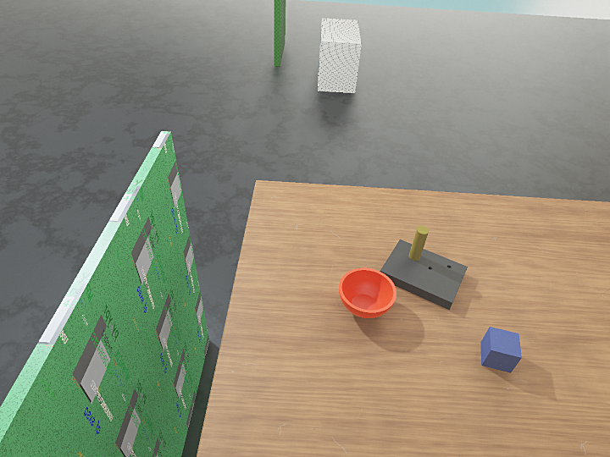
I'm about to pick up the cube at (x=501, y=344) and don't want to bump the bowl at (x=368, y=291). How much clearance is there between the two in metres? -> 0.143 metres
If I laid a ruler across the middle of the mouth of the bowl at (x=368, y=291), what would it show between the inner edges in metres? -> 0.082 metres
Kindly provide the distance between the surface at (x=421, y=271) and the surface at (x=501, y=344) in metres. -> 0.180 metres
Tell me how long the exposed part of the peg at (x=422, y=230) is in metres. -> 0.066 metres
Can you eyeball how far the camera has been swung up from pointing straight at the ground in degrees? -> 48 degrees
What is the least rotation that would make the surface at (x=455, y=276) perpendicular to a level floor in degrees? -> 90 degrees
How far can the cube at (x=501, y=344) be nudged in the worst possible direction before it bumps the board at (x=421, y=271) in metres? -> 0.069 metres
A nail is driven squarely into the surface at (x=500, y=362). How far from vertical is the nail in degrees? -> 90 degrees
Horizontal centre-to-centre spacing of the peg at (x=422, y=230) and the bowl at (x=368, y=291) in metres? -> 0.142 metres
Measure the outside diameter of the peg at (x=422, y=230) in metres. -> 0.020 metres
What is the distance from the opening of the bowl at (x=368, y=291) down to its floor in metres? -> 0.039 metres
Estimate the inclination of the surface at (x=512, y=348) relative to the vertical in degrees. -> 90 degrees
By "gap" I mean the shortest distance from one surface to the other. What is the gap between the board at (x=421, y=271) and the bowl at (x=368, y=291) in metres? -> 0.030 metres
